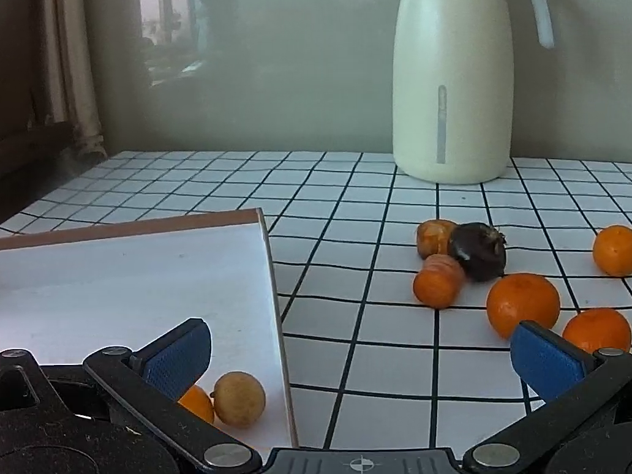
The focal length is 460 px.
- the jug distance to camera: 41.4 cm.
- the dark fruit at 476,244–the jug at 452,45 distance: 21.7 cm.
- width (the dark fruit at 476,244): 3.9 cm.
